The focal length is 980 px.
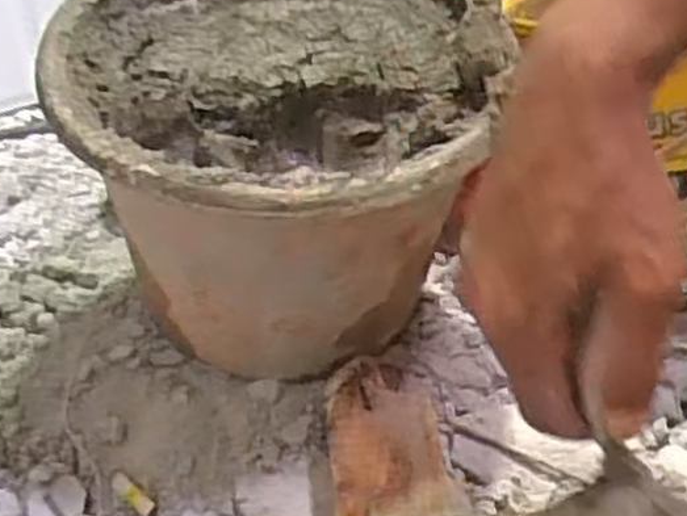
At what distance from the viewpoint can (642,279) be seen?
1.058ft

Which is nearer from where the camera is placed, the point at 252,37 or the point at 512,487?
the point at 512,487

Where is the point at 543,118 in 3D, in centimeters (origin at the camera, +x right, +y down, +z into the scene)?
(6.8, -4.8, 33.2)

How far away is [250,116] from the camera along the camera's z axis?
0.588m

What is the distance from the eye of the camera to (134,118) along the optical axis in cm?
57.1

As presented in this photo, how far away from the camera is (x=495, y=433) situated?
1.927ft

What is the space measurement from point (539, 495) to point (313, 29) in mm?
318

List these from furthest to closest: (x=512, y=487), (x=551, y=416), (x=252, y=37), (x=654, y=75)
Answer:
1. (x=252, y=37)
2. (x=512, y=487)
3. (x=551, y=416)
4. (x=654, y=75)

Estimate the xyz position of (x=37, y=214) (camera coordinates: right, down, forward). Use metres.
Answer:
(-0.240, -0.034, 0.778)

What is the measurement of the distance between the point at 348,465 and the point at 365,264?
109 mm

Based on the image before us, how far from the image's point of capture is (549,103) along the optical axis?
1.100 feet

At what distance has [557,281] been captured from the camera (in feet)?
1.084

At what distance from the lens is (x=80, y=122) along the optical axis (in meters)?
0.493

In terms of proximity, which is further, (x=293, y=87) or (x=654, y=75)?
(x=293, y=87)

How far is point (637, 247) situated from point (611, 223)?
0.46 inches

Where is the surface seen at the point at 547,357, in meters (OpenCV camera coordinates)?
(0.072, 0.035, 0.347)

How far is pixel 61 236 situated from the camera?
750 mm

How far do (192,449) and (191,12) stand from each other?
0.280m

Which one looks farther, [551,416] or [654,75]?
[551,416]

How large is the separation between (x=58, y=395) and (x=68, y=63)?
8.65 inches

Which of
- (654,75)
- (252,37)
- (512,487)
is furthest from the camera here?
(252,37)

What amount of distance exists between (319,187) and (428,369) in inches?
8.56

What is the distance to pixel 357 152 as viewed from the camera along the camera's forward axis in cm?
58.6
